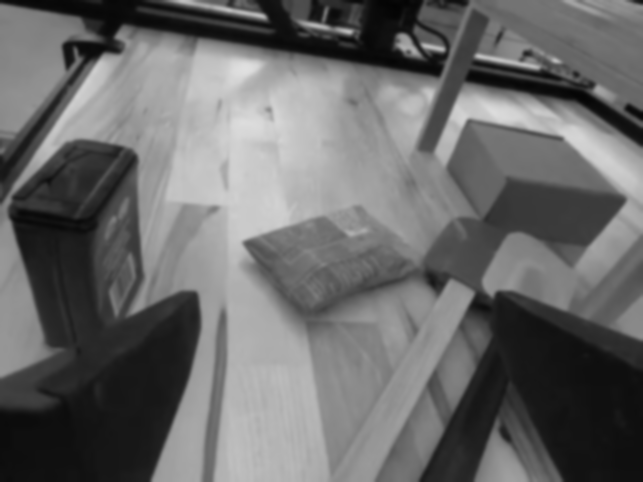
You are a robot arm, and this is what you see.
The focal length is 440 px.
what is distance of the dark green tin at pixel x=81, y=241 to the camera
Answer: That's 0.162 m.
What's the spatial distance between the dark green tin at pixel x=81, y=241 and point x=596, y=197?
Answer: I'd say 0.358 m.
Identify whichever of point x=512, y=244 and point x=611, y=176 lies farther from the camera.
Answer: Point x=611, y=176 is further away.
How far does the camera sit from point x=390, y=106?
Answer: About 0.530 m.
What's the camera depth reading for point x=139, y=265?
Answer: Point x=139, y=265 sits about 0.232 m away.
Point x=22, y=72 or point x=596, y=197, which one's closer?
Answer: Point x=596, y=197 is in front.
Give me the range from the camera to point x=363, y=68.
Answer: Somewhere near 0.623 m.
